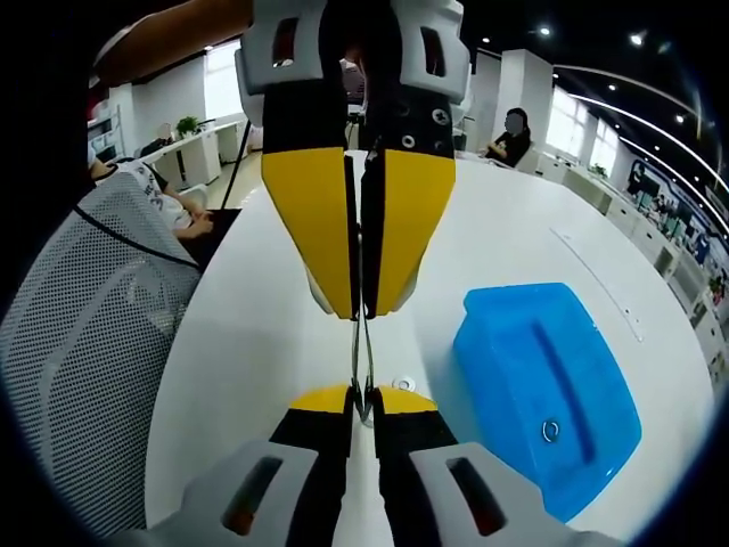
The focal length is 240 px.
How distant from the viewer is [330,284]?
0.064 metres

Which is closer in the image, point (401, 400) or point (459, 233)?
point (401, 400)

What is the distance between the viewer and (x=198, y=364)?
5.94 inches

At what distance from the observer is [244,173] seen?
2.866m

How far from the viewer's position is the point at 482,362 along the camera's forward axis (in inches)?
5.28

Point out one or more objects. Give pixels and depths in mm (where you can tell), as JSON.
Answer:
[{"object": "tweezers", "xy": [359, 354]}, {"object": "blue container", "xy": [501, 369], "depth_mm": 113}, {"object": "washer", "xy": [402, 384]}]

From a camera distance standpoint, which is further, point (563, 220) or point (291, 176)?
point (563, 220)

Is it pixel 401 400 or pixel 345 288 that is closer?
pixel 345 288

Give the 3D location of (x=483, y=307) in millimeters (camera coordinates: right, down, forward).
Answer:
(83, 20, 157)

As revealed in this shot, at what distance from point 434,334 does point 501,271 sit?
13.8 cm

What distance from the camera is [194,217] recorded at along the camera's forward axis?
667mm

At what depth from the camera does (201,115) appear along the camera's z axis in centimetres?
296.7

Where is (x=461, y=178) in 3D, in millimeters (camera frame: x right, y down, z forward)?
(237, -251, 534)

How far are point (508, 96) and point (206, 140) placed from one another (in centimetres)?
467.2

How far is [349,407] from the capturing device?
8.6cm

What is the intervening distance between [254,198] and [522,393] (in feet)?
1.520

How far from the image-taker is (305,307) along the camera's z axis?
0.206 m

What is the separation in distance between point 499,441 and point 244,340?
0.649ft
